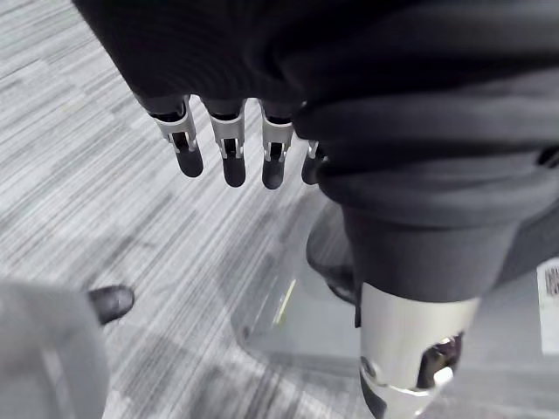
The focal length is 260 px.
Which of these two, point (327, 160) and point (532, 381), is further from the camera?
point (532, 381)

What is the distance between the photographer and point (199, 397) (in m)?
0.50

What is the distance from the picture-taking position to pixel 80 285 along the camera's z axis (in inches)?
19.24

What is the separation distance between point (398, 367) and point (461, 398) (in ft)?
0.65

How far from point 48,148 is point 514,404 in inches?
31.73

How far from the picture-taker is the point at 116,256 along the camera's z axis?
1.735 ft

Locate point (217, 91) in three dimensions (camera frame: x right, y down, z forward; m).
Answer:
(-0.020, -0.037, 0.077)

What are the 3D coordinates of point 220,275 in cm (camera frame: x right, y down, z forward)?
(-14.8, 13.0, 59.4)

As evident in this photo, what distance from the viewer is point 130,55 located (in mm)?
67

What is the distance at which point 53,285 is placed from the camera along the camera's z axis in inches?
18.62

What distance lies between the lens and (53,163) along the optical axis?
0.55 meters

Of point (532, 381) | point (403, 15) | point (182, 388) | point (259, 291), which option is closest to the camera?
point (403, 15)

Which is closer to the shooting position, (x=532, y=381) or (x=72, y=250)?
(x=532, y=381)

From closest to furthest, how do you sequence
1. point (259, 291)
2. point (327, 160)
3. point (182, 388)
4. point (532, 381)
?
point (327, 160)
point (532, 381)
point (182, 388)
point (259, 291)

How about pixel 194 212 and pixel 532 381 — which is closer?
pixel 532 381

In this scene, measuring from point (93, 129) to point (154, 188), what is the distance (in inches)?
7.62

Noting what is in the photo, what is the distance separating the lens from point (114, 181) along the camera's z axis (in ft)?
1.90

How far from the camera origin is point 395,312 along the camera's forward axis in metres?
0.07

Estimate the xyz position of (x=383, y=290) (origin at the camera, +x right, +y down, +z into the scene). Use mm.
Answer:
(24, 18, 64)

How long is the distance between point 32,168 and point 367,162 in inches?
28.18

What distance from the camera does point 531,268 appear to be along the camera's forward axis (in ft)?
0.57

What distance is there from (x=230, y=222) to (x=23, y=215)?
1.286 ft

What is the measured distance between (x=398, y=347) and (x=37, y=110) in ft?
2.66
